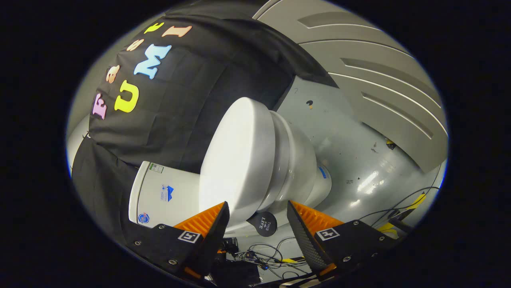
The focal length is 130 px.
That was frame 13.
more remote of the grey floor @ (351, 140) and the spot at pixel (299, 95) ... the spot at pixel (299, 95)
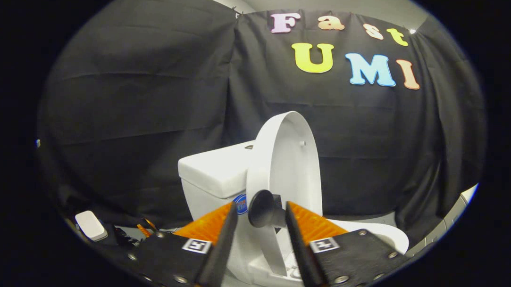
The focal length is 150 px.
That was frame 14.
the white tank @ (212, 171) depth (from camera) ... 19cm
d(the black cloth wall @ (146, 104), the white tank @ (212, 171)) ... 75cm
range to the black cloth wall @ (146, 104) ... 65cm
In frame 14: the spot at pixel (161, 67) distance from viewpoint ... 66cm
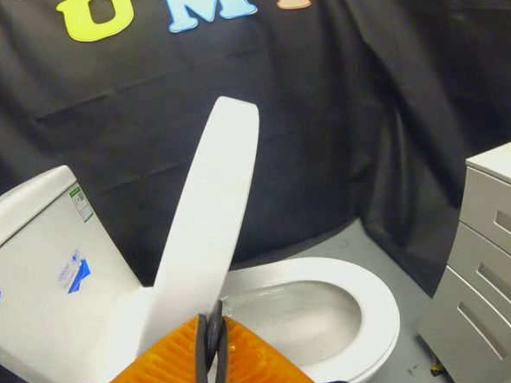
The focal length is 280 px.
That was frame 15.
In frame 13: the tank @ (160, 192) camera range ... 37cm
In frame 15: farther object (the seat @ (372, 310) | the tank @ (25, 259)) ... the seat
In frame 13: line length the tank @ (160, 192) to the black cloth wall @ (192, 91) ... 84cm
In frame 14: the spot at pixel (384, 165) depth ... 83cm
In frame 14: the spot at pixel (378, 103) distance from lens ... 83cm
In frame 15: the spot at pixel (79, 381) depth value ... 24cm
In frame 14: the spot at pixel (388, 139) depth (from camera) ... 81cm
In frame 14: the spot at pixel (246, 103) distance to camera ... 107cm
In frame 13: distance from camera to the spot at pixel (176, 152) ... 99cm
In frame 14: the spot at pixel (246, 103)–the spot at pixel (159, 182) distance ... 82cm
